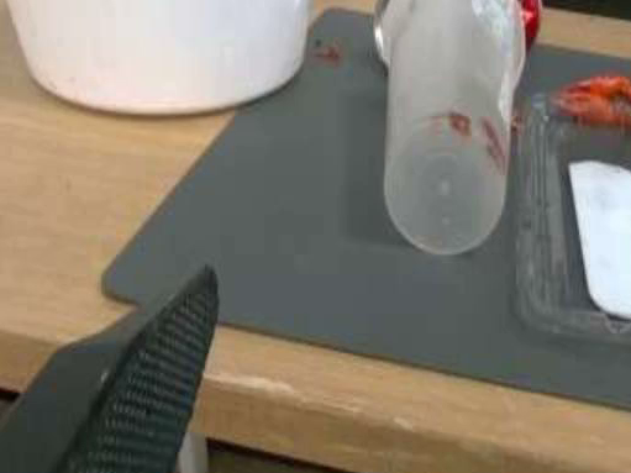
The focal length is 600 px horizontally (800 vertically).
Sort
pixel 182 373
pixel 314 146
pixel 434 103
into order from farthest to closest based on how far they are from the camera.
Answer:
pixel 314 146, pixel 434 103, pixel 182 373

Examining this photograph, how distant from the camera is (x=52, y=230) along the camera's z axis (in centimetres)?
31.0

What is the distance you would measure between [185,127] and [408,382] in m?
0.222

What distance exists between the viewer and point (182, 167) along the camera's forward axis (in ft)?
1.174

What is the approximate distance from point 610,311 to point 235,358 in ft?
0.532

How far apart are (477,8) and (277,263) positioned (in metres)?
0.154

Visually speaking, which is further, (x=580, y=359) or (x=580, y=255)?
(x=580, y=255)

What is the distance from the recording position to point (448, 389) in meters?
0.227

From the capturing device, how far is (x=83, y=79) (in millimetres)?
390

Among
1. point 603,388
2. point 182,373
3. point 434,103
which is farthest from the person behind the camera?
point 434,103

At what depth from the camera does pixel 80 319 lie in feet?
0.857

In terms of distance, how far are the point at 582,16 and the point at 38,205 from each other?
579mm

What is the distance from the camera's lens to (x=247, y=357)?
0.241 meters

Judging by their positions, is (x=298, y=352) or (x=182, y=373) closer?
(x=182, y=373)

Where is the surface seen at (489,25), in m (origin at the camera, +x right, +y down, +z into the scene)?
(0.095, -0.087, 0.315)

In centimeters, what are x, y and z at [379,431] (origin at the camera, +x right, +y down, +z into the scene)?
(2.4, 5.3, 21.9)

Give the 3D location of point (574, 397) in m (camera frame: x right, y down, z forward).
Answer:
(0.100, 0.047, 0.221)

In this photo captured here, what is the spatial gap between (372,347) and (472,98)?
0.099m

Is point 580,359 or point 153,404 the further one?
point 580,359

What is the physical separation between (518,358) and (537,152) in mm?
161

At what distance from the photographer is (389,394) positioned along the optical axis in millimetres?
226

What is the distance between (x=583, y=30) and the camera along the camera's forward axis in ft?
1.990

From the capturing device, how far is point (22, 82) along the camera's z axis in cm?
43.7
